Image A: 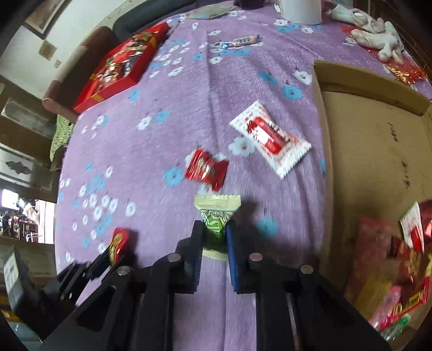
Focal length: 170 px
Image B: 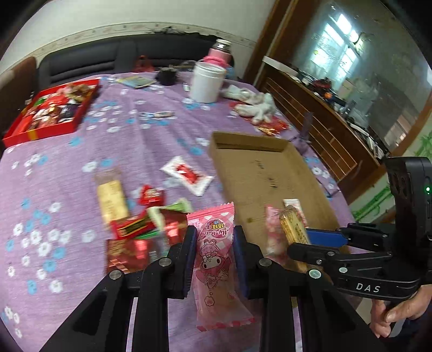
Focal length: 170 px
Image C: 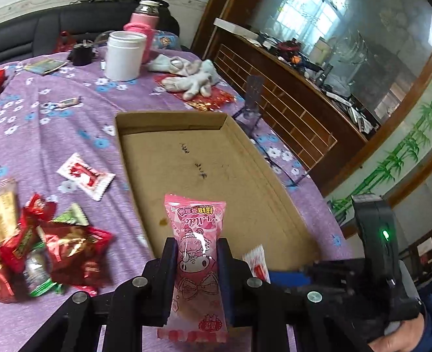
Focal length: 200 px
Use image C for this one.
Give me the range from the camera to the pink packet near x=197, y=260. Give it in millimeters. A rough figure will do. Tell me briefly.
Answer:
Close to 103 mm.
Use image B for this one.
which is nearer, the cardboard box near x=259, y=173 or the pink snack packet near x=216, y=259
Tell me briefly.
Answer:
Closer: the pink snack packet
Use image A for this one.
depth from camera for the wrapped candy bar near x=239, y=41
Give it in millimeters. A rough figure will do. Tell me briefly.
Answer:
Looks like 190 mm.
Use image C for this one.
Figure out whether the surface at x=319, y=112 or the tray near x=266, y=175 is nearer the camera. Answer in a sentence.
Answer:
That's the tray near x=266, y=175.
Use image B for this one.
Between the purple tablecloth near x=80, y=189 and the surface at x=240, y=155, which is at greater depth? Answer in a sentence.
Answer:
That would be the surface at x=240, y=155.
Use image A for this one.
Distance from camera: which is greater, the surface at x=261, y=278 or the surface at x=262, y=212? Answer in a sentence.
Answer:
The surface at x=262, y=212, it's more distant.
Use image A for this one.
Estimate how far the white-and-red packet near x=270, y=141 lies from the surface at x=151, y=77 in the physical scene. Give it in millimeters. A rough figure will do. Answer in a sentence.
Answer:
The distance is about 251 mm.
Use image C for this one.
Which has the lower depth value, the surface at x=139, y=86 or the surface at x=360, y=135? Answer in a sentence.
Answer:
I'd say the surface at x=139, y=86.
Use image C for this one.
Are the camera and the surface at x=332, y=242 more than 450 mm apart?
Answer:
Nope
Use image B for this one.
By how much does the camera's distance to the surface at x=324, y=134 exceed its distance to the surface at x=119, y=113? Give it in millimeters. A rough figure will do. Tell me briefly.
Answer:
490 mm behind.
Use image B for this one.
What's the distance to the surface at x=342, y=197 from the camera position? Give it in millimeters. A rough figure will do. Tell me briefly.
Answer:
Close to 351 mm.
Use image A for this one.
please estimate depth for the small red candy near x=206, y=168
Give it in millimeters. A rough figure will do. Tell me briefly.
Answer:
Looks like 148 mm.
